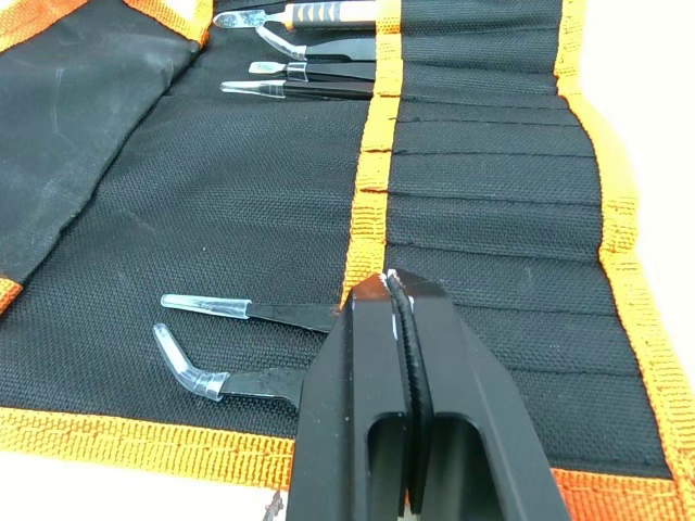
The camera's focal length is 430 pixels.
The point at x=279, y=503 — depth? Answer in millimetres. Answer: approx. 85mm
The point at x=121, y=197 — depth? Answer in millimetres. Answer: approx. 131mm
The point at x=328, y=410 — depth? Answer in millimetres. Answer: approx. 59mm
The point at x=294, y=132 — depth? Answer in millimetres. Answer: approx. 144mm
